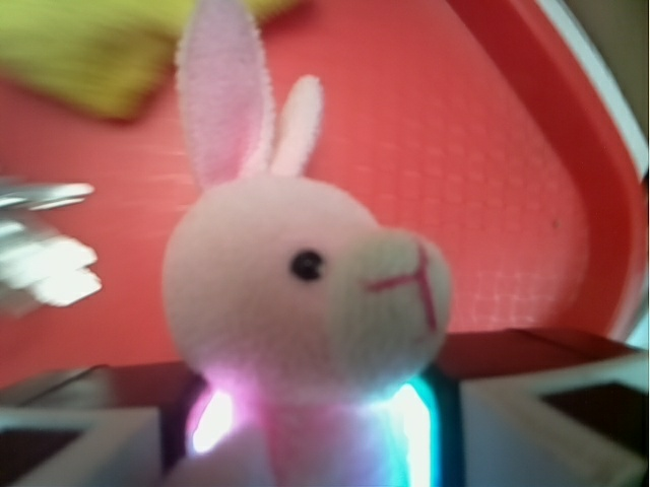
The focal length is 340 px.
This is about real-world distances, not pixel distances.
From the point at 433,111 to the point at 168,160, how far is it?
0.296ft

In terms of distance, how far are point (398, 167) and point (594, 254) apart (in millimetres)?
85

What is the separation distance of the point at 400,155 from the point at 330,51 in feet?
0.136

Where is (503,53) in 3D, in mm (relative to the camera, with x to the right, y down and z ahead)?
(65, -65, 106)

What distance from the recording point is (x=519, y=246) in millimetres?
125

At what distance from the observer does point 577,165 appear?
11.3 cm

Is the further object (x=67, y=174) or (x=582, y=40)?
(x=582, y=40)

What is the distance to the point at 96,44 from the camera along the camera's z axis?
8.5 cm

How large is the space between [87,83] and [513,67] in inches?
5.23

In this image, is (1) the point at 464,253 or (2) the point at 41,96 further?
(1) the point at 464,253

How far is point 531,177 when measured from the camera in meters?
0.121

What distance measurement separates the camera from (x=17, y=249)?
99 mm

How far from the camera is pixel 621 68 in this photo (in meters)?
0.125

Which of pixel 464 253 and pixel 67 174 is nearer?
pixel 67 174

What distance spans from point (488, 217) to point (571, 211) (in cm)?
3.5

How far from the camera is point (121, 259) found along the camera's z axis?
4.12 inches

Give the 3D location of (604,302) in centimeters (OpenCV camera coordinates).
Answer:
(11.0, 2.0, 11.5)

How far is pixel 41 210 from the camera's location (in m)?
0.099

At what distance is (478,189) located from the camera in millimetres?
120

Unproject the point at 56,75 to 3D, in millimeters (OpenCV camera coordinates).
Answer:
(-70, -48, 86)
